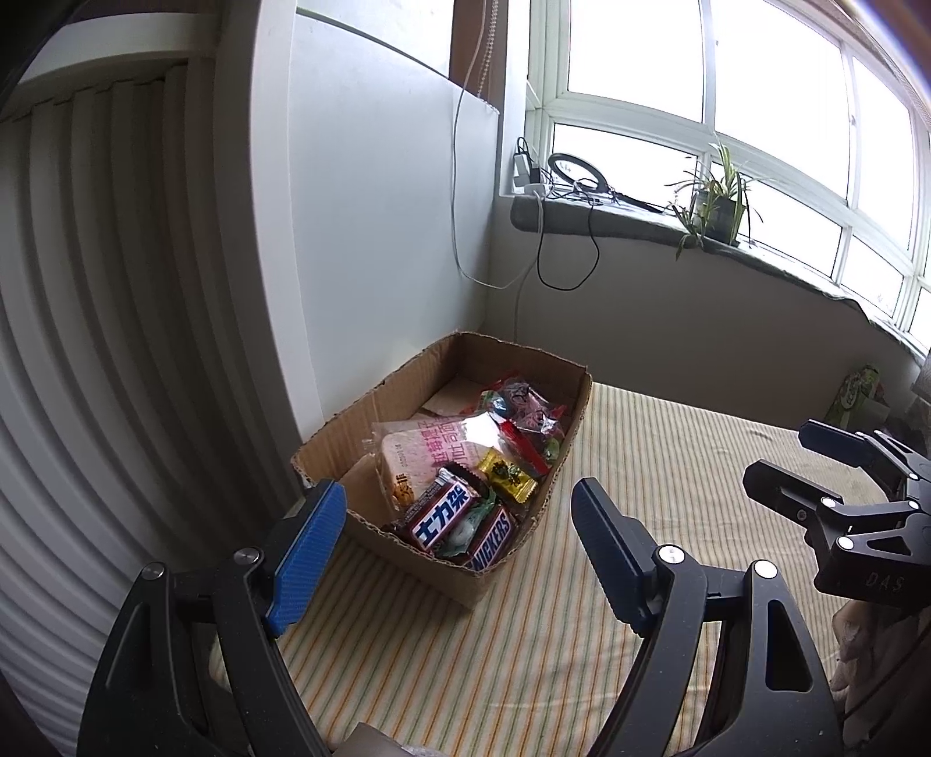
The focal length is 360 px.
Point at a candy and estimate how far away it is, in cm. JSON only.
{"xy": [502, 474], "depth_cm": 26.2}
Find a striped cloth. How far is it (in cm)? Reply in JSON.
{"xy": [525, 674], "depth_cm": 16.9}
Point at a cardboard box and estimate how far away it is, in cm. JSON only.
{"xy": [334, 453], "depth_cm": 28.1}
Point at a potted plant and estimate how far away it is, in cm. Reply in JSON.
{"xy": [719, 203], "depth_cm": 54.6}
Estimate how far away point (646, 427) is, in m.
0.376
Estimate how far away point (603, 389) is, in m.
0.434
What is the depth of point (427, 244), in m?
0.452
